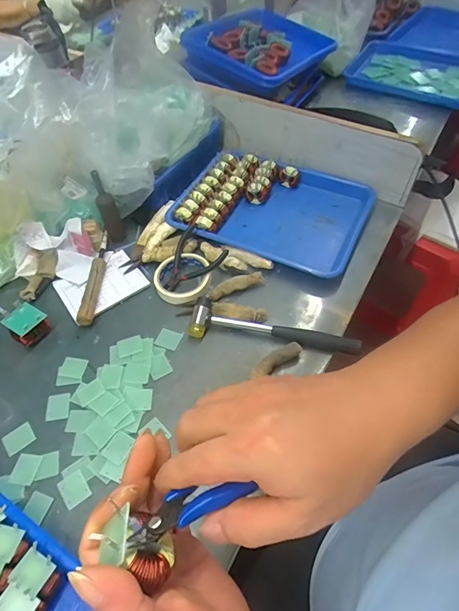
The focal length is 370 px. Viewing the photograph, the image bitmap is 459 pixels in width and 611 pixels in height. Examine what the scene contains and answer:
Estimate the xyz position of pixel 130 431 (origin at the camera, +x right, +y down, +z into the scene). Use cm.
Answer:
(-12.7, 16.3, 48.2)

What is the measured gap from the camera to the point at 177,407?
0.510 meters

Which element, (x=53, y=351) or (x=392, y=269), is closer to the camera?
(x=53, y=351)

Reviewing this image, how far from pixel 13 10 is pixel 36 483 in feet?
4.599

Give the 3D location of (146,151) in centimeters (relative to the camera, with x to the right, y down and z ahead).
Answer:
(-13.5, -24.9, 60.6)

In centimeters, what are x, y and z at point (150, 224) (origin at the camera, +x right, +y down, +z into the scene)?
(-14.7, -15.1, 69.9)

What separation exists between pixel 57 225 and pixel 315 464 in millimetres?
613

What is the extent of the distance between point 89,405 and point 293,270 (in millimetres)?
366

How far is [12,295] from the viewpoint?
0.644 metres

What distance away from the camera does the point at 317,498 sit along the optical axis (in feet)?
0.662

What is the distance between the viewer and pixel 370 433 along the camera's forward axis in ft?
0.704

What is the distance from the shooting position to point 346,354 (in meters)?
0.538

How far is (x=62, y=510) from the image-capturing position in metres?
0.437

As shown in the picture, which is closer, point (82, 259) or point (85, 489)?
point (85, 489)

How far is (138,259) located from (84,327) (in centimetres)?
14.6

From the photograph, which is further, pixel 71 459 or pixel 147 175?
pixel 147 175

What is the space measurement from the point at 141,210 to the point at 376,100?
2.286 feet

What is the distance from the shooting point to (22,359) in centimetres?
55.9

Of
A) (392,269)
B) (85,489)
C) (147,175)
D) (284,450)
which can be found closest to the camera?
(284,450)

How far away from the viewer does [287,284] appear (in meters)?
0.624

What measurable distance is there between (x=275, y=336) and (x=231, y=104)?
0.492m

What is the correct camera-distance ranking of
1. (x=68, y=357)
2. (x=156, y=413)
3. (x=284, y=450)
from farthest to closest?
(x=68, y=357), (x=156, y=413), (x=284, y=450)

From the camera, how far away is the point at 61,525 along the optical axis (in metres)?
0.428
